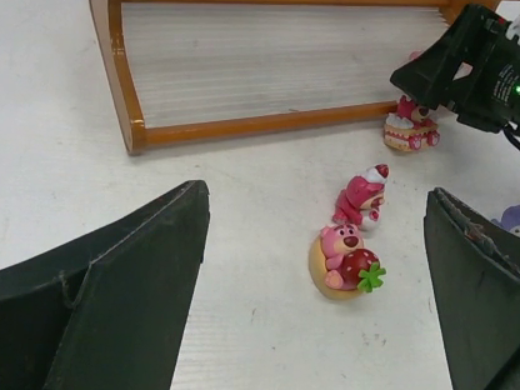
To move the strawberry seen at x=360, y=268 closer to the middle of the picture, which way would it have to go, right or left?
A: left
B: right
A: left
Is a small rightward camera yaw a good way to centre the strawberry seen at x=360, y=268?
A: no
B: yes
B: yes
